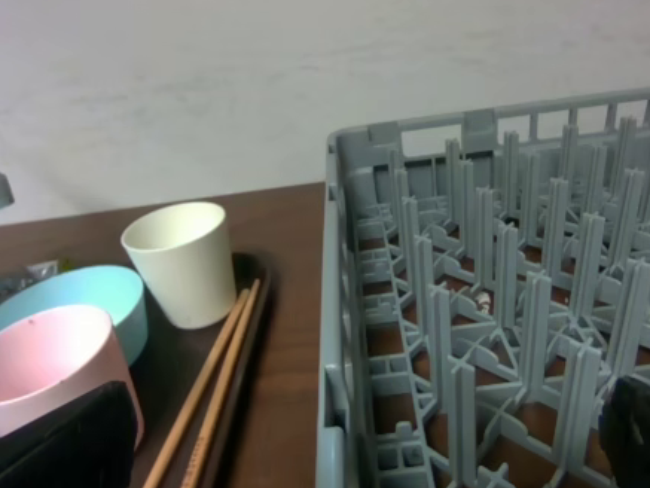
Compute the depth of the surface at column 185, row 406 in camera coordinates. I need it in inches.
12
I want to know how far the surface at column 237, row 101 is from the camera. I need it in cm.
57
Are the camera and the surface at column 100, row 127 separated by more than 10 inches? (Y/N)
Y
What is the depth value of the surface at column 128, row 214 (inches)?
25
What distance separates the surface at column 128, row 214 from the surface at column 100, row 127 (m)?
0.11
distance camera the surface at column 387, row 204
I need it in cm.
49
